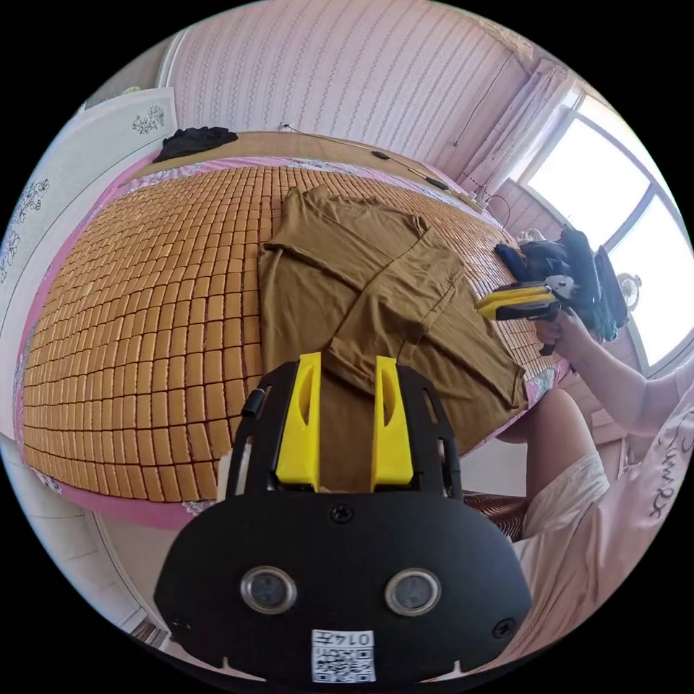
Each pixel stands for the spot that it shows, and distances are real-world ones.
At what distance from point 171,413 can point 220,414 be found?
2.36 inches

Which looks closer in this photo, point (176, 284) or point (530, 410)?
point (176, 284)

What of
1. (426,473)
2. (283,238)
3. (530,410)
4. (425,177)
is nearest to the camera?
(426,473)

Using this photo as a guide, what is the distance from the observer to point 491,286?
0.465 metres

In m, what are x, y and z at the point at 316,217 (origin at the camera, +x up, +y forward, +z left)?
(0.276, 0.361, 0.071)

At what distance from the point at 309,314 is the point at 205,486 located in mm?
229

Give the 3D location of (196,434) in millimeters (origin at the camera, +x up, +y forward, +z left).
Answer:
(-82, 161, 157)

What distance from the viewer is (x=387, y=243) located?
1.281ft

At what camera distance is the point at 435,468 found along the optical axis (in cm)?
6.2

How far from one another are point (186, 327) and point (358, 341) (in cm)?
22.0

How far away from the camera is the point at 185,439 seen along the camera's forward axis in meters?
0.155

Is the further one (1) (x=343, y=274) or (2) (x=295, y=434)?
(1) (x=343, y=274)

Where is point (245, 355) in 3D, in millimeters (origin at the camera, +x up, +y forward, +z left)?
(-2, 212, 119)

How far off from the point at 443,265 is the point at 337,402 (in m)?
0.398

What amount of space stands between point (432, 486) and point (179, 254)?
1.373 ft

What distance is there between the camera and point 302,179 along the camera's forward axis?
0.460 meters

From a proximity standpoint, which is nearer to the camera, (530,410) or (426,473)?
(426,473)

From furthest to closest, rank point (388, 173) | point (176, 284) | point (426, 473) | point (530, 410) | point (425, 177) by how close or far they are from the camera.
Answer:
1. point (425, 177)
2. point (388, 173)
3. point (530, 410)
4. point (176, 284)
5. point (426, 473)

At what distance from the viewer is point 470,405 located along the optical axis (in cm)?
26.7

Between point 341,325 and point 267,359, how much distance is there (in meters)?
0.102

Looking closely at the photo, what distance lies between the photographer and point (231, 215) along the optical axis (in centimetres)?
30.7

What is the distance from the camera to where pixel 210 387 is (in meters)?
0.185

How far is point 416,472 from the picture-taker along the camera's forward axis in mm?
61
